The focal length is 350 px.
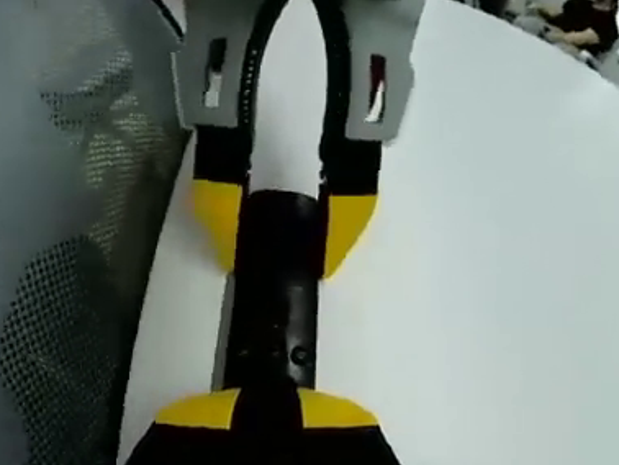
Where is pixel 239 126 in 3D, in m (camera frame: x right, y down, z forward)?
(-0.028, -0.044, 0.138)

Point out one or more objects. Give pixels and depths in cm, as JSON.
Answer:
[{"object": "remote", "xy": [272, 313], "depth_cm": 15.2}]

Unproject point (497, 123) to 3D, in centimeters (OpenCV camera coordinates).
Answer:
(18.8, -10.4, 29.4)

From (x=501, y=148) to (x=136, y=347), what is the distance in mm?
313

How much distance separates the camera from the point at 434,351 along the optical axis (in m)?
0.16

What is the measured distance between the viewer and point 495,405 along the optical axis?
0.489 feet

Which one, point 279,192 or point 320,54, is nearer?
point 279,192

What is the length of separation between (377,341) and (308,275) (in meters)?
0.05

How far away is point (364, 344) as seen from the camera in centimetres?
15.9

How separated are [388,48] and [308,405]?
130 mm

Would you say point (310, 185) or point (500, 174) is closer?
point (310, 185)

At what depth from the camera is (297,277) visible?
164 mm

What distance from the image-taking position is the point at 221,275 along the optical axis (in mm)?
166

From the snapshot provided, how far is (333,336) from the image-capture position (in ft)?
0.52

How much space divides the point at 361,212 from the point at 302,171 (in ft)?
0.23

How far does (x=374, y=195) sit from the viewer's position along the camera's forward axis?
15.0cm

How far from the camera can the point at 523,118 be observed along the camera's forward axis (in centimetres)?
31.7

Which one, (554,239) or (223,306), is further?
(554,239)
